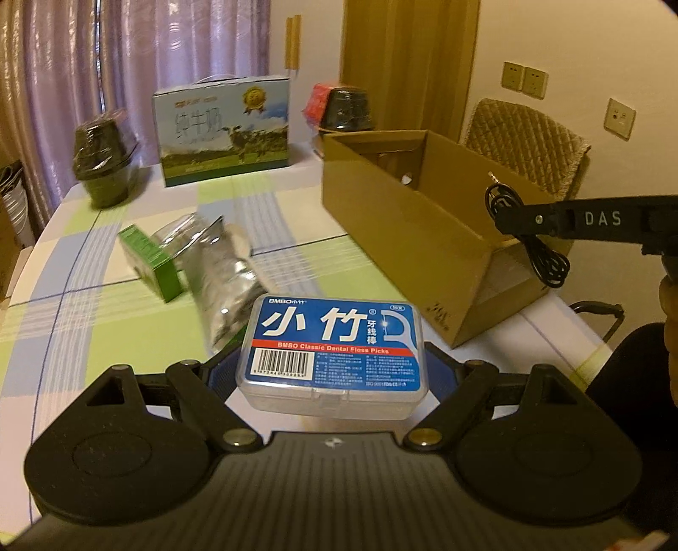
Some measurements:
Prompt: So how much further back is the spot at pixel (x=244, y=51) than the spot at pixel (x=417, y=70), then?
Response: 382 millimeters.

Prompt: Determine whether the spot at pixel (x=433, y=305) or the spot at pixel (x=575, y=90) is closer to the camera.
Response: The spot at pixel (x=433, y=305).

Prompt: what depth is the spot at pixel (x=90, y=179) at
Response: 449 millimeters.

Prompt: What's the camera's distance to the spot at pixel (x=513, y=399)?
Response: 83 millimeters.

Prompt: what is distance of the spot at pixel (x=570, y=357) to the camera
Response: 296 millimeters.

